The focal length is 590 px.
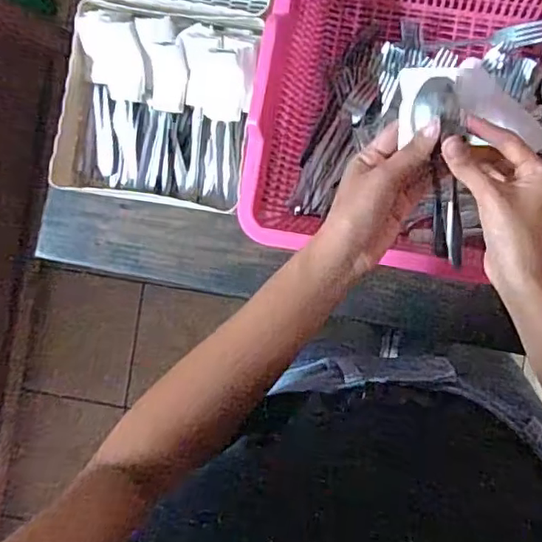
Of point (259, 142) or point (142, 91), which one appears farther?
point (142, 91)

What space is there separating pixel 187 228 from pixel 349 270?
32.2cm

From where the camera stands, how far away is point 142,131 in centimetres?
66.3

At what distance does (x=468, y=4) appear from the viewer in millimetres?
579

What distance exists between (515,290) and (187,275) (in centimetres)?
42.3

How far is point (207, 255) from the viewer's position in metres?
0.712

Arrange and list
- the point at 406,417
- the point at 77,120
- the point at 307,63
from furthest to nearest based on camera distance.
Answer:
the point at 77,120, the point at 307,63, the point at 406,417

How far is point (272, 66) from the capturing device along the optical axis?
1.739 ft

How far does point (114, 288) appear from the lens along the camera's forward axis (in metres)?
1.447

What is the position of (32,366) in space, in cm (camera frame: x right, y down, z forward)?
(-52.1, 20.2, 139.8)

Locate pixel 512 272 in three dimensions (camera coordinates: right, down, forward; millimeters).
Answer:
(169, 0, 396)

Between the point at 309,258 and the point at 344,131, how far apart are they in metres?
0.242

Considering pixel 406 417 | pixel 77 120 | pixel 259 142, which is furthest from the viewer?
pixel 77 120

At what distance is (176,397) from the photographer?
41.5 cm

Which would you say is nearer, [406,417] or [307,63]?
[406,417]

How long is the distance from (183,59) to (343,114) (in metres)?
0.182

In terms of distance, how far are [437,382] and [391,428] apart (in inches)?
2.22

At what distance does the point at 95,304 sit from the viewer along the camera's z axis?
1435mm

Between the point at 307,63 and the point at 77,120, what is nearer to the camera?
the point at 307,63

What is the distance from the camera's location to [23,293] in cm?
135.1

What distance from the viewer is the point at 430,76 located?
0.418m

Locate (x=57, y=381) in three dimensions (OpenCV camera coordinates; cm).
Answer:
(-47.9, 24.2, 143.5)

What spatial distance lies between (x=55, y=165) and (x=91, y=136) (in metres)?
0.051
